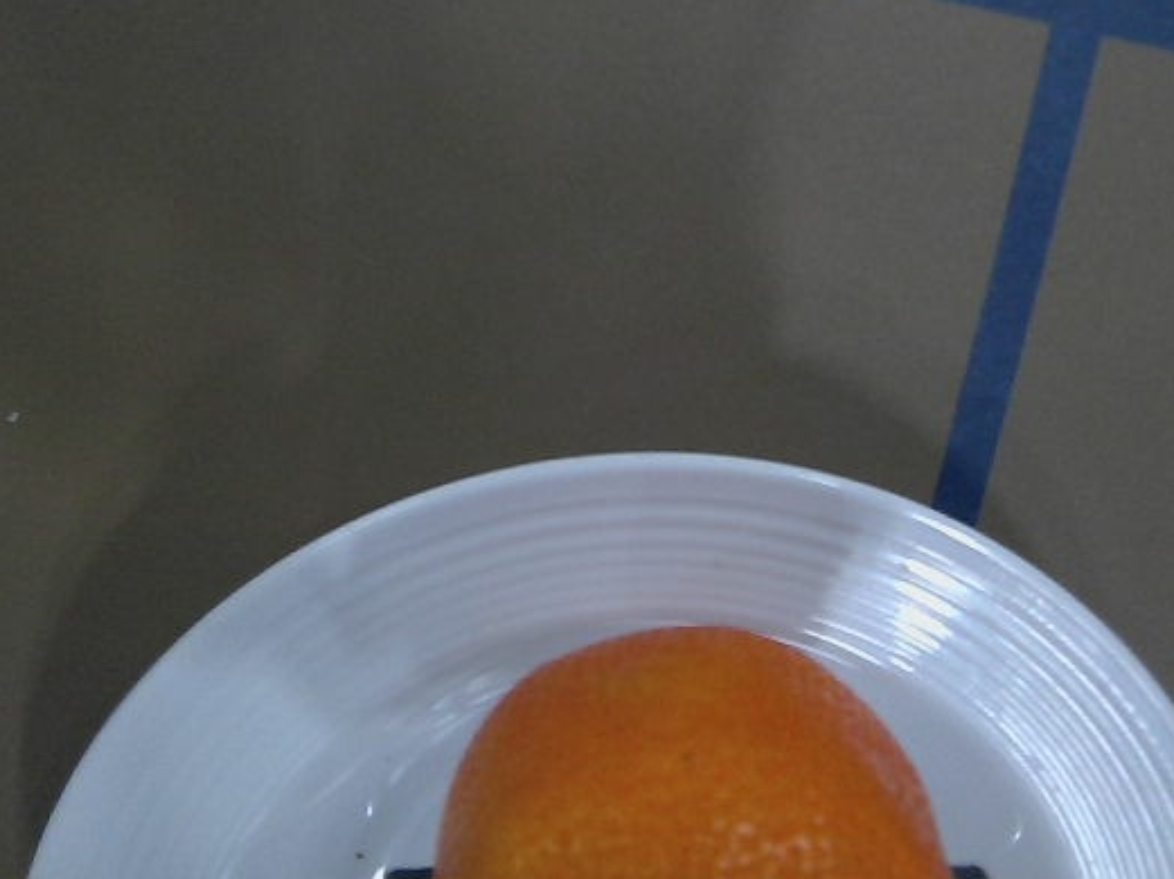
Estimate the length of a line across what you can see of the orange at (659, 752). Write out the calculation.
True span: about 6.2 cm
Endpoints: (467, 752), (904, 752)
Span in the image = 904 - 467 = 437 px
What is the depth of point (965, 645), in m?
0.174
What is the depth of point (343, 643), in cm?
16.5
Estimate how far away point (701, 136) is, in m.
0.190
